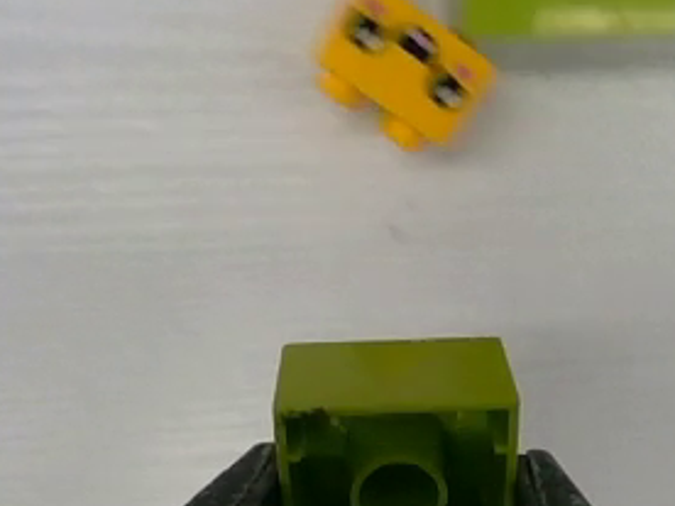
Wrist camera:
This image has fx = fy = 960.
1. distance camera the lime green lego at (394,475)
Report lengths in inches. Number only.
5.4
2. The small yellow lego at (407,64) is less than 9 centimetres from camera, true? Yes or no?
no
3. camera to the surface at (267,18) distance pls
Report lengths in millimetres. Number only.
217
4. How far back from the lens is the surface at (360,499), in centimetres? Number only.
13.1
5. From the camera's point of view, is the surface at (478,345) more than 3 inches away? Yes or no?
yes
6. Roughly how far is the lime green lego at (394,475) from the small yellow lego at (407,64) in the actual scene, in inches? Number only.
3.4
